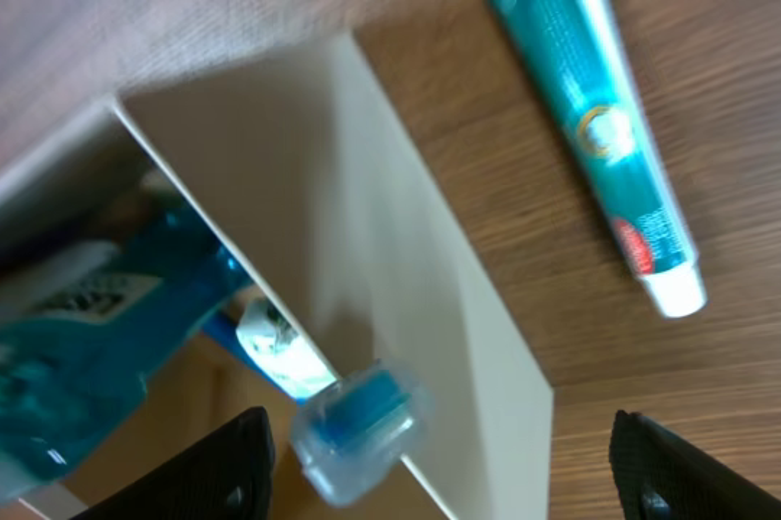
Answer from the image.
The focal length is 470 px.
Prompt: Is the blue Listerine mouthwash bottle at [84, 348] most distant from the right or left edge of the photo? Return JSON.
Response: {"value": "right"}

Prompt: Going sideways from the left border of the picture to the blue Listerine mouthwash bottle at [84, 348], would the path cross the tube's horizontal position? Return JSON.
Response: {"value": "no"}

Prompt: Which way should the tube slide to reach the nearer side edge of the photo, left or right? Return JSON.
Response: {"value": "right"}

